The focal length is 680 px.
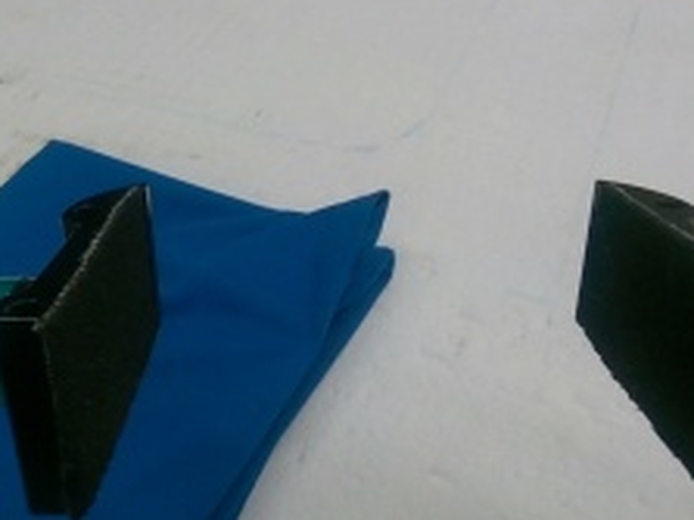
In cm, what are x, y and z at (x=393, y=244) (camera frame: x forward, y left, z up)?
(25.0, -1.7, 0.6)

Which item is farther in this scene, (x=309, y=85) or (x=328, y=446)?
(x=309, y=85)

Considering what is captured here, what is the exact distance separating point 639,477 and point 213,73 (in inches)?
10.26

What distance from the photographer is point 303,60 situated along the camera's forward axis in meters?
0.340

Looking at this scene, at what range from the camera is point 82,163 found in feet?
0.941

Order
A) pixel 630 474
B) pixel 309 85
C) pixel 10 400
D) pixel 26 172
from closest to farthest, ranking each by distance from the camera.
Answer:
pixel 10 400 → pixel 630 474 → pixel 26 172 → pixel 309 85

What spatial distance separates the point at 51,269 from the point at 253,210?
181 millimetres

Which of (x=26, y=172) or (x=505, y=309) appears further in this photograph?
(x=26, y=172)

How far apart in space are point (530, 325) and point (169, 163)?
0.166 m

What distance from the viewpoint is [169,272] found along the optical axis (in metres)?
0.244

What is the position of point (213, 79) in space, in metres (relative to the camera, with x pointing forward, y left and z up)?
(0.334, 0.068, 0.091)

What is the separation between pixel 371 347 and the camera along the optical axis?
22.1 centimetres

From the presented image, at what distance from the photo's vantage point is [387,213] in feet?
0.859

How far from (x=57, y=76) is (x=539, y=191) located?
25.5 cm

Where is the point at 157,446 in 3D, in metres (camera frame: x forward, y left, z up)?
(0.198, 0.056, -0.055)

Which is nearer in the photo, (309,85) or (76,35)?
(309,85)

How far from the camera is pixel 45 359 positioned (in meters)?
0.069

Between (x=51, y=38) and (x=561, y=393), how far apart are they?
33.6cm

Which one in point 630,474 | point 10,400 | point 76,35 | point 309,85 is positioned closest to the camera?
point 10,400

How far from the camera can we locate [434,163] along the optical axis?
279 millimetres

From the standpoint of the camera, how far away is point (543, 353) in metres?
0.215

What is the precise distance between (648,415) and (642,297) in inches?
0.63

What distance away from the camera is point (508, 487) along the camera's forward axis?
0.188 meters
